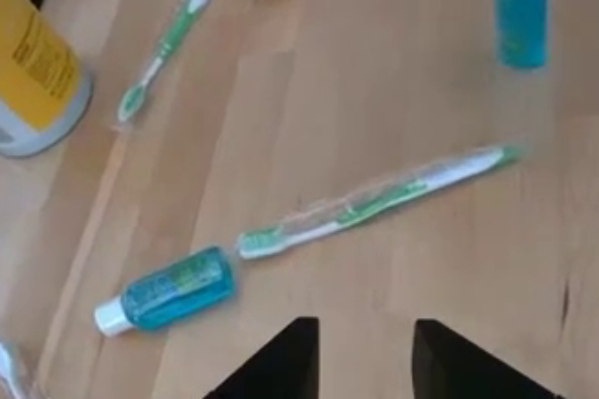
Prompt: gripper has to go right for the green-and-white toothbrush at 378,204? (Y/N)
Response: Y

Prompt: Moving forward 62 cm along where it's aimed, does the hand stay short of the green-and-white toothbrush at 378,204? (Y/N)
Response: N

